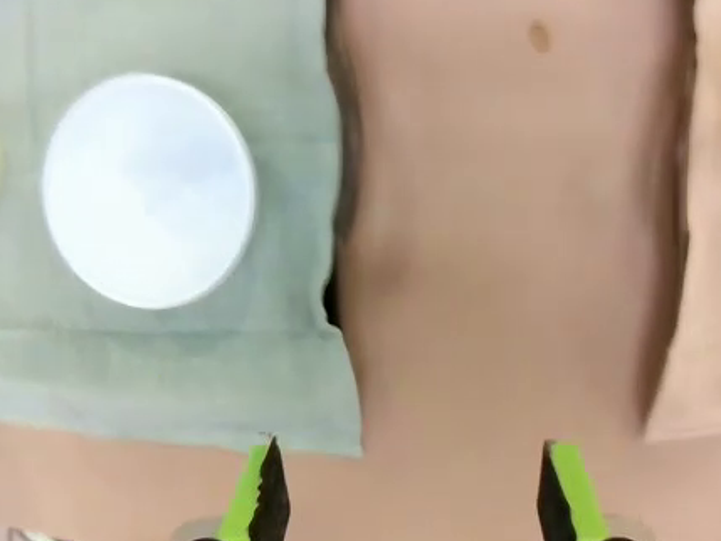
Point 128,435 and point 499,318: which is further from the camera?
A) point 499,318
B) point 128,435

B

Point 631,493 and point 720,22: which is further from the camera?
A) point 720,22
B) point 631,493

B

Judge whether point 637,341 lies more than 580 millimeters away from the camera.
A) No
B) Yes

A

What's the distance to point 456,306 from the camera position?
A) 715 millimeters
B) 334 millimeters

B

